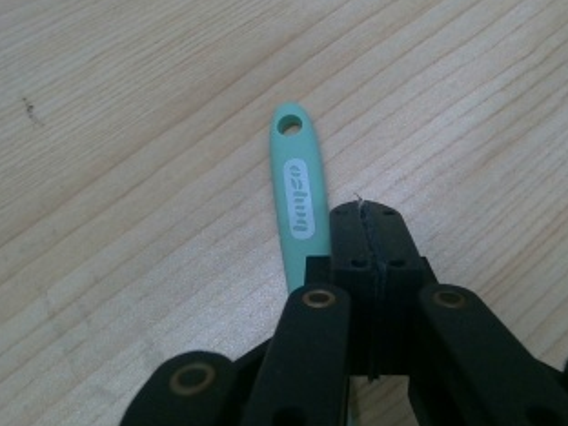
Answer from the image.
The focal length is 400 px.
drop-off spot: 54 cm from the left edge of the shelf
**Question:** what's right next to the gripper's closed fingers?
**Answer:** a teal handle with a hole in its end is next to the fingers, partly hidden by them.

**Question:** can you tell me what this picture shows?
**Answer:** it's a close view of a black gripper over a light wood-grain surface, with a teal handle lying partly behind its fingers.

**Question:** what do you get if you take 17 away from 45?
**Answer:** 45 minus 17 is 28.

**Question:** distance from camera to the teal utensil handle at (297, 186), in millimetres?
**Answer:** 117

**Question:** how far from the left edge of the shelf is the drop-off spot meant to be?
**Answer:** 54 cm

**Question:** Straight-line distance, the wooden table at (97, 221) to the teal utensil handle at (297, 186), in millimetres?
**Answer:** 66

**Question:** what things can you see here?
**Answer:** there's a teal handle with a pale label, a black gripper and a light wood-grain surface.

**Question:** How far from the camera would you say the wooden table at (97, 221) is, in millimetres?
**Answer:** 132

